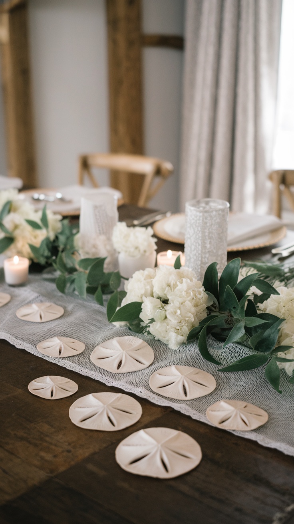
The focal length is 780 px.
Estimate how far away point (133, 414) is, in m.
1.228
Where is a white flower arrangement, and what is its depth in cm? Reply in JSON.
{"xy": [167, 302], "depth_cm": 138.2}
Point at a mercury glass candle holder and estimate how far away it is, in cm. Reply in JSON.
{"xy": [206, 235], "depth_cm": 147.4}
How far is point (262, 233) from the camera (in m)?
1.920
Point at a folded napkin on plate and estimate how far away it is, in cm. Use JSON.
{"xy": [250, 226], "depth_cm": 192.6}
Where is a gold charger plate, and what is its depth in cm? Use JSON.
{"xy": [254, 245], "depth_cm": 183.6}
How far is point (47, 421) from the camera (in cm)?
121.9
